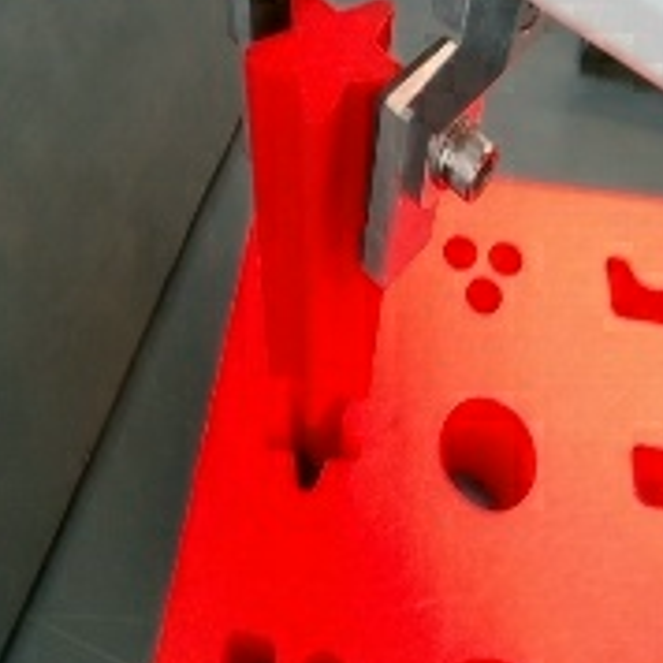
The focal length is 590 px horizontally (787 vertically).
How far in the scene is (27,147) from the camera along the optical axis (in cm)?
26.5

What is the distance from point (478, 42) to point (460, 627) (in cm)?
14.7

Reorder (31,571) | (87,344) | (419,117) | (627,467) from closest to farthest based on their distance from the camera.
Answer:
(419,117) < (627,467) < (31,571) < (87,344)

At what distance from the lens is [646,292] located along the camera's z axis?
10.39 inches

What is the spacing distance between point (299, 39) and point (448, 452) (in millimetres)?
162

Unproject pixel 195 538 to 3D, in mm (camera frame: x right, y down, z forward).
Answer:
(-49, 56, 209)

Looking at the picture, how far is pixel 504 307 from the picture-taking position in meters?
0.256

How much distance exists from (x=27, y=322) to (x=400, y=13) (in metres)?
0.316

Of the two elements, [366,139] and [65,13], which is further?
[65,13]

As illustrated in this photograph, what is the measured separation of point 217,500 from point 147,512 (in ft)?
0.218

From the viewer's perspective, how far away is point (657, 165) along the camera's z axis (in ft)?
1.208

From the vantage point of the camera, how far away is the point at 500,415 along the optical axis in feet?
0.780

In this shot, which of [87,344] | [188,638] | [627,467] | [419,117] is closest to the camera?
[419,117]

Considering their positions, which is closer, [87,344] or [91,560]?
[91,560]

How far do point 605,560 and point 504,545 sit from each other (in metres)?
0.034

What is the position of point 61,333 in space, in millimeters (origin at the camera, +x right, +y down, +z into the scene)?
(-127, 1, 267)

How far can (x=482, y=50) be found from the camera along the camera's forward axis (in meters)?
0.106

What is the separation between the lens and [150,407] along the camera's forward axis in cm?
28.7

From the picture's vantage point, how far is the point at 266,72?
0.380 feet

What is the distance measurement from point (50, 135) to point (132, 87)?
56mm

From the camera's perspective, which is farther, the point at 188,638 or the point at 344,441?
the point at 344,441

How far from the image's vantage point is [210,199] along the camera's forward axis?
350mm

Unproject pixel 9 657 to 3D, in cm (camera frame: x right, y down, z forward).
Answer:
(-13.4, 10.2, 23.5)
